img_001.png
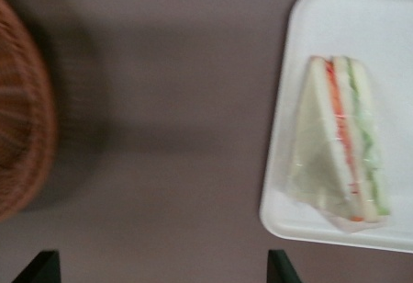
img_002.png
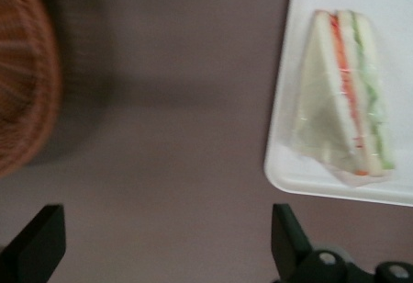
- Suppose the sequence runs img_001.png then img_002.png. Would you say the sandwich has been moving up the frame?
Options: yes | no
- yes
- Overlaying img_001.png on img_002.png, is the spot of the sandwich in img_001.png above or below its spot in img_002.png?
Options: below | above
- below
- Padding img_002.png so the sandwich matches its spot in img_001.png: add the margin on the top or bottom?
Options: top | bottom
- top
